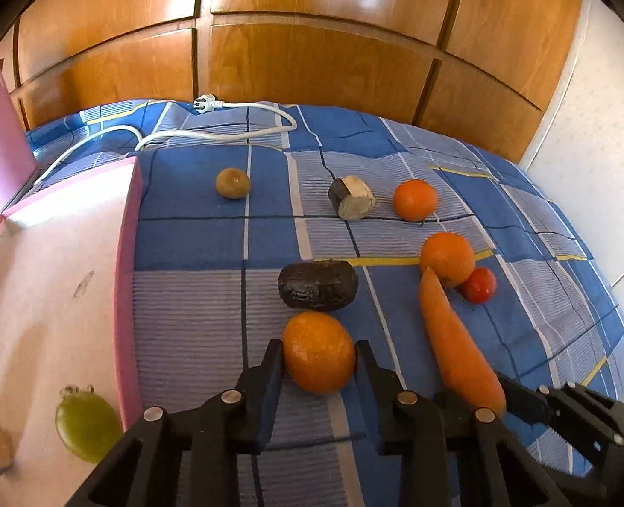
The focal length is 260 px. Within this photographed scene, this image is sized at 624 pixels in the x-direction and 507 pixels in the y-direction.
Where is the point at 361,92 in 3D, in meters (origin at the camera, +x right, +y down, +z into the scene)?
(0.082, -0.275, 0.379)

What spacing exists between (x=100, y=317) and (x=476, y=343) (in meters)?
0.24

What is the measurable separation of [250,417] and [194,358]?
0.06 m

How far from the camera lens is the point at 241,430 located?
0.06 m

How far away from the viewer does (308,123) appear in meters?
0.32

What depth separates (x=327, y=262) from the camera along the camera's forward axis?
0.13m

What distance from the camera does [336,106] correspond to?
1.295 feet

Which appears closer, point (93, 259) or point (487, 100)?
point (93, 259)

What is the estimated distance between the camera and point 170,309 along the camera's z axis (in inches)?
5.16

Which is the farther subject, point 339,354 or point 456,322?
point 456,322

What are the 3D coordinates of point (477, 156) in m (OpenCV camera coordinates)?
(0.301, -0.188, 0.391)

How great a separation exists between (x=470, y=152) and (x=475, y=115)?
12.4 cm

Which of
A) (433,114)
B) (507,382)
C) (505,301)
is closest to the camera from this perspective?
(507,382)

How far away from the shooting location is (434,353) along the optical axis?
0.441 ft

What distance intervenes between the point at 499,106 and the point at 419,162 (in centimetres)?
37.5

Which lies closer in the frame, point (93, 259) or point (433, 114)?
point (93, 259)

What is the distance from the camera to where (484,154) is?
0.41 meters

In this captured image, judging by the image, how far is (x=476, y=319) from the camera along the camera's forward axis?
0.512 ft

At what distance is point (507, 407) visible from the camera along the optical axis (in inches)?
3.81

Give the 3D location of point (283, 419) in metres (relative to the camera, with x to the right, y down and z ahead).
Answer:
(-0.013, 0.075, 0.101)

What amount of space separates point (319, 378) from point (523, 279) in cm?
22.6

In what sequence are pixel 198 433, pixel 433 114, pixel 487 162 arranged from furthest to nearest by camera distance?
pixel 433 114, pixel 487 162, pixel 198 433

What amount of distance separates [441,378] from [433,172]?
0.23 m
